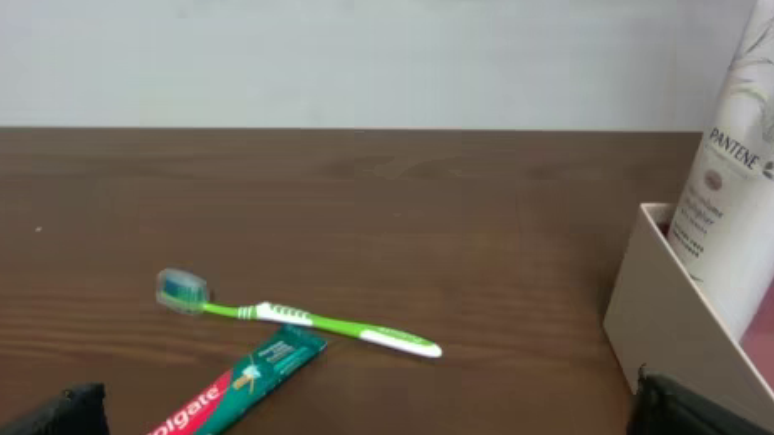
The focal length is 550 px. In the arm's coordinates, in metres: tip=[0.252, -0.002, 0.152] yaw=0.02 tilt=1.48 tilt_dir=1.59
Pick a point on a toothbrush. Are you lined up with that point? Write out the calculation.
Toothbrush: pixel (296, 316)
Spot straight below the gripper: below the picture
Gap right in the picture ≈ -0.036 m
Gap up in the picture ≈ 0.199 m
Picture right, in the arm's axes = (cos(yaw), sin(yaw)) = (cos(0.02), sin(0.02)) = (1.000, 0.020)
Picture up, in the arm's axes = (-sin(yaw), cos(yaw)) = (-0.020, 1.000)
Move = gap right × picture right + gap up × picture up = -0.036 × (1.000, 0.020) + 0.199 × (-0.020, 1.000) = (-0.040, 0.198) m
Target = tip + move = (0.252, -0.002) + (-0.040, 0.198) = (0.212, 0.196) m
Length of the move = √((-0.040)² + 0.198²) = 0.202 m
Lined up (within 0.02 m)? 0.202 ≥ 0.02, so no
